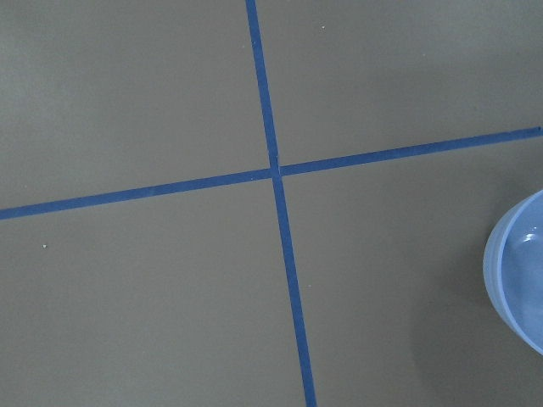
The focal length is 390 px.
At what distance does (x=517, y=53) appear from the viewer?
0.390 metres

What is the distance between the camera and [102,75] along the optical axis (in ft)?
1.287

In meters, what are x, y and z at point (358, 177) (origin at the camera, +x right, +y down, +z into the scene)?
(0.085, -0.027, 0.384)

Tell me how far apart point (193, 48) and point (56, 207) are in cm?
20.6

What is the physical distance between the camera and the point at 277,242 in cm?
38.1

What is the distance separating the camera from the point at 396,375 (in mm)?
373

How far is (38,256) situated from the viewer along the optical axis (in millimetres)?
382

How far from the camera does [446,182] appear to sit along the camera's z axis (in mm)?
384

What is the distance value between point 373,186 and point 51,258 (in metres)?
0.321

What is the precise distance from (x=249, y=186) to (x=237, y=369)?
0.575 feet

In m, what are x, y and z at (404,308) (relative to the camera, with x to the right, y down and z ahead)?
(0.127, 0.099, 0.377)

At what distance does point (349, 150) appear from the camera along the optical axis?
386mm

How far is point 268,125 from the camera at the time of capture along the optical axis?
388mm

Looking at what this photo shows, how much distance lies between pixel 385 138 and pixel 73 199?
311 millimetres

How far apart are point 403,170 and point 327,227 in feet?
0.306

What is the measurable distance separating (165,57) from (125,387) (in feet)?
1.063

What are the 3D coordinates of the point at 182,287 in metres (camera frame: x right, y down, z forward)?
(-0.085, 0.080, 0.379)

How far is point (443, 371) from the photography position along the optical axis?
373 millimetres
